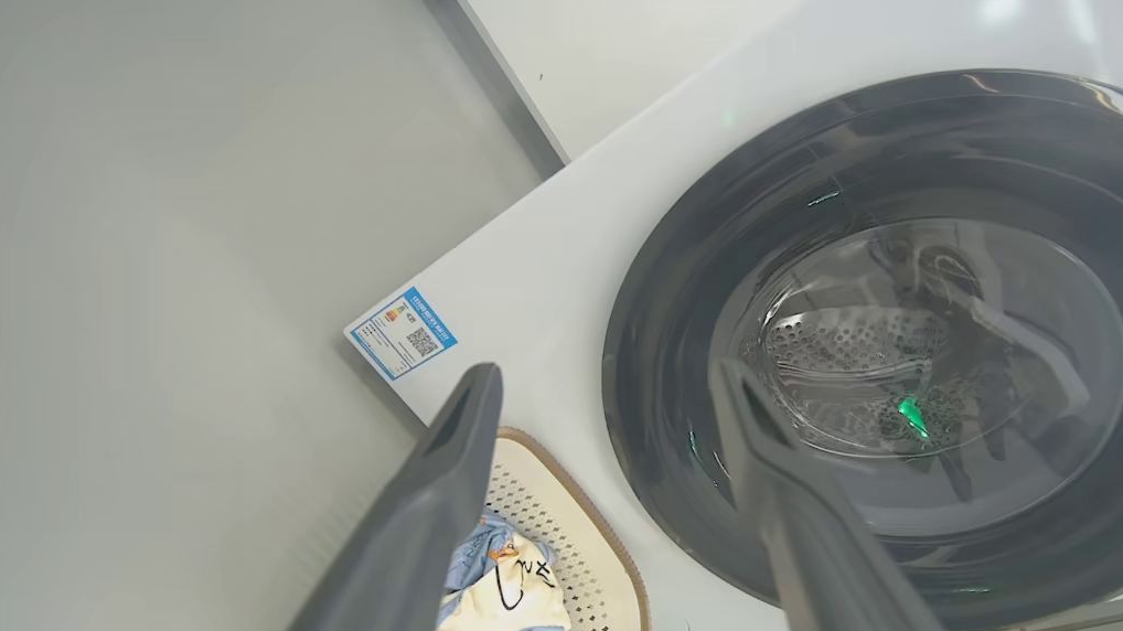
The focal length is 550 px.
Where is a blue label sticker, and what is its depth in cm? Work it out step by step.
Location: (403, 334)
Edges: (383, 308), (422, 363)
Span in the image = √((422 − 383)² + (363 − 308)²) = 67 px
Physical span ≈ 6.4 cm
Distance = focal length × physical span / span in the image = 550 × 6.4 / 67 = 52.5 cm
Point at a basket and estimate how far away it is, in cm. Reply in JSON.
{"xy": [535, 494], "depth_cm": 54.7}
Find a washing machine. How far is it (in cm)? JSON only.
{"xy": [947, 211], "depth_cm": 35.6}
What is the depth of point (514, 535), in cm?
53.1
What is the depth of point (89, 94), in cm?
47.1
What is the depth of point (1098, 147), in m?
0.288
